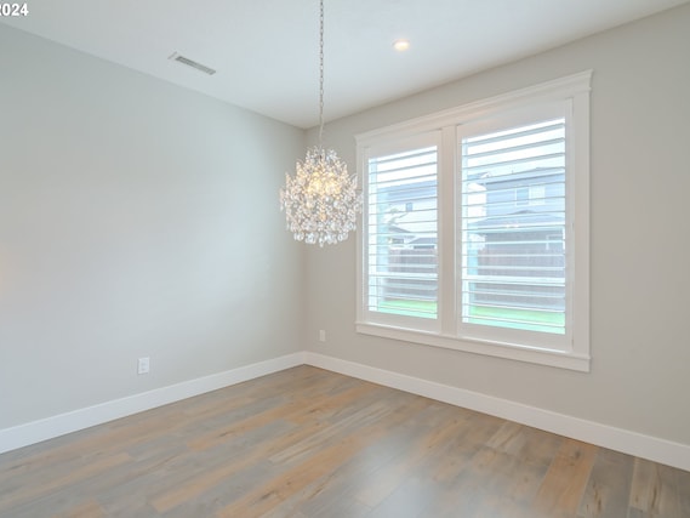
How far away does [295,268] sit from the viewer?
4.45 metres

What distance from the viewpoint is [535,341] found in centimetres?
273

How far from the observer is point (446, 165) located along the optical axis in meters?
3.20

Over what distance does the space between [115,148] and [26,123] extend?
0.54 metres

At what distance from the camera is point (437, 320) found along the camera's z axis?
331 cm

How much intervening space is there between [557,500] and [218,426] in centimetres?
232

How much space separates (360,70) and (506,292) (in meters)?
2.17

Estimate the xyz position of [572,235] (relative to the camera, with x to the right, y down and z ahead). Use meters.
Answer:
(1.63, -0.16, 2.54)

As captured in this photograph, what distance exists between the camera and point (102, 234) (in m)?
2.96

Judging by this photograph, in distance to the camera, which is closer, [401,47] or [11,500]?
[11,500]

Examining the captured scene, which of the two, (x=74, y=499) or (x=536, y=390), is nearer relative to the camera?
(x=74, y=499)

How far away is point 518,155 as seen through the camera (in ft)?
9.15

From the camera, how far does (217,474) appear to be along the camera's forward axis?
2.23 metres

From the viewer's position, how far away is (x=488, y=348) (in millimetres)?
2964

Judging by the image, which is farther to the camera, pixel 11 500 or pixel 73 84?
pixel 73 84

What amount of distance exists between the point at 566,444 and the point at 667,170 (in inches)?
75.3

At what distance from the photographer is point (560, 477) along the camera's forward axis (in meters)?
2.09

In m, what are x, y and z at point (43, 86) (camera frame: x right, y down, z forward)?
(-2.13, -1.22, 2.69)

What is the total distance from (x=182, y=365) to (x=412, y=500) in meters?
2.41

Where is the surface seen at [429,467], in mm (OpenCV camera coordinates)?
(528, 1290, 2237)

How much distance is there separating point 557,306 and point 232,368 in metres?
3.08
